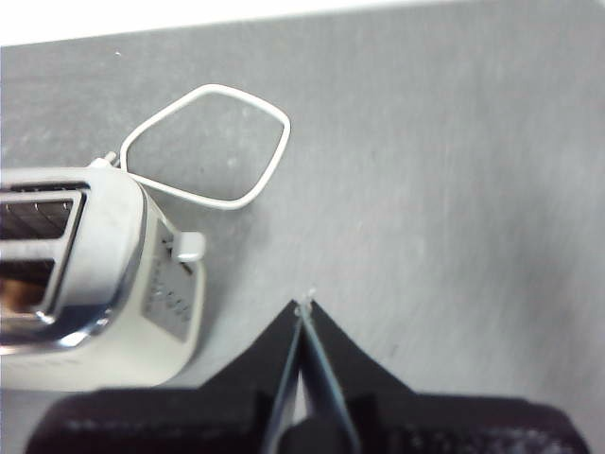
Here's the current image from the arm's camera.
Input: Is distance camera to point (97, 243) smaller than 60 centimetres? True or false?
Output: true
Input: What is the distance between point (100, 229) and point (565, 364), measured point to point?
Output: 44.5 centimetres
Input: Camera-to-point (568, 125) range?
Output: 56.0 centimetres
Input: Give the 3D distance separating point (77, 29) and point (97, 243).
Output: 56.3 centimetres
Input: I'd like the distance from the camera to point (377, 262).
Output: 48.9 centimetres
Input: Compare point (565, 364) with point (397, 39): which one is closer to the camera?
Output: point (565, 364)
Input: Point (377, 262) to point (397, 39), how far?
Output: 37.3 centimetres
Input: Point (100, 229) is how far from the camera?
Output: 32.3 centimetres
